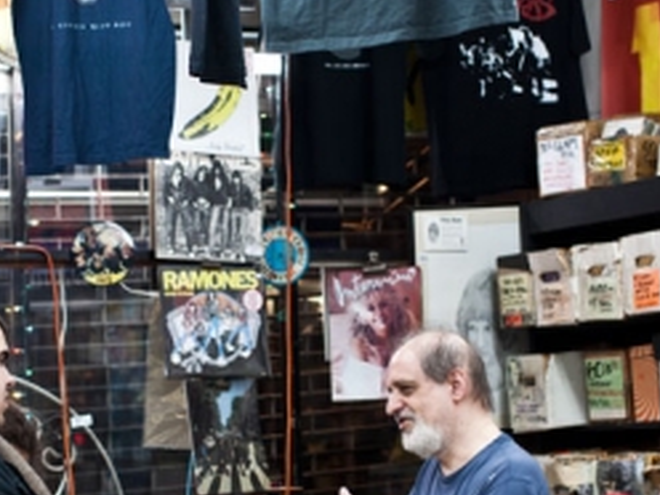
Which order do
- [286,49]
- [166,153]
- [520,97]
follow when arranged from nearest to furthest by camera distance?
[286,49], [166,153], [520,97]

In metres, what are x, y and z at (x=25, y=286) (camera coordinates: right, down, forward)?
(-1.16, 0.15, 7.80)

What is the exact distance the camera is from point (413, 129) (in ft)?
27.6

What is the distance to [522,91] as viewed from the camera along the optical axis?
26.7 ft

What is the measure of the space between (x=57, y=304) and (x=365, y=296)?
118 centimetres

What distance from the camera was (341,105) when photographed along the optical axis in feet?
26.6

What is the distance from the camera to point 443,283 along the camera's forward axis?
7733mm

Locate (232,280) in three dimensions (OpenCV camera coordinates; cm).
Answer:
(-37, 13, 793)

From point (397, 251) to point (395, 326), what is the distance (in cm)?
66

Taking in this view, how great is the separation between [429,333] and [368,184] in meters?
3.67

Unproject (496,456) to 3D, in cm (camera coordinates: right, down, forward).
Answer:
(36, 46, 452)

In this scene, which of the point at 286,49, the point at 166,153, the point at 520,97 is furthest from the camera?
the point at 520,97

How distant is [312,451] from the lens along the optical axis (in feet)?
26.9

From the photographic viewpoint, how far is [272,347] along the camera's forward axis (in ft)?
26.9

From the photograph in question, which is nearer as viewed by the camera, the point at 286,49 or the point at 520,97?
the point at 286,49

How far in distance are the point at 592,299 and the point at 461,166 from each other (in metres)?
0.97

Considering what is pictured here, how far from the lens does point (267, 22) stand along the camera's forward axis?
4835 mm

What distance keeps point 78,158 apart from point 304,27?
231cm

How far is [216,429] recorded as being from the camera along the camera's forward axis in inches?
309

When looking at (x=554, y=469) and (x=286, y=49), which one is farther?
(x=554, y=469)

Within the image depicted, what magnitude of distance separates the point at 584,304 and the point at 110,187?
1.93m

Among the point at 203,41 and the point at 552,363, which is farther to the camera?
the point at 552,363

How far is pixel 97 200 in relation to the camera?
7.99m
